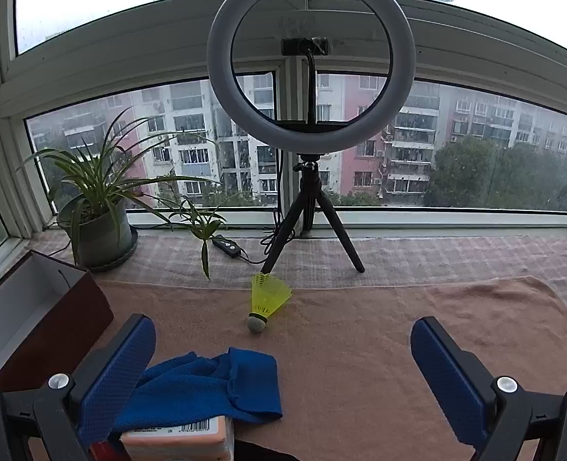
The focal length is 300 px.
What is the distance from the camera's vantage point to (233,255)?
0.56 m

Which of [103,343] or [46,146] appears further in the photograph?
[46,146]

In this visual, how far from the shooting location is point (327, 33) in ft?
1.28

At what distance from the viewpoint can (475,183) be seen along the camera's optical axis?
59.6 centimetres

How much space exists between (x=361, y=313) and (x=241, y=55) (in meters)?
0.44

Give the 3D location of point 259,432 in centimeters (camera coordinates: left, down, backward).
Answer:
(2.7, 22.8, -29.1)

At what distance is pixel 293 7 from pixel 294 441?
584 millimetres

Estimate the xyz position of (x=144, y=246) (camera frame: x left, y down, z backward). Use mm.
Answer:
(292, 34, -595)

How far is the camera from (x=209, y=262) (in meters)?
0.55

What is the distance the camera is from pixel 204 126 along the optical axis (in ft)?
1.82

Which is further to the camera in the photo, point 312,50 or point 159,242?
point 159,242

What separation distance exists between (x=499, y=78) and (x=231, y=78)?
0.47 metres

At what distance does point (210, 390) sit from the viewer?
28.8 cm

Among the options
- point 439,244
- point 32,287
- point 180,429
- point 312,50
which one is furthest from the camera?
point 439,244

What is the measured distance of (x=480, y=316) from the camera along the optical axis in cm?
40.1

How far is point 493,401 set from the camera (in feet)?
0.18

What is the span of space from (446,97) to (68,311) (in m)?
0.74

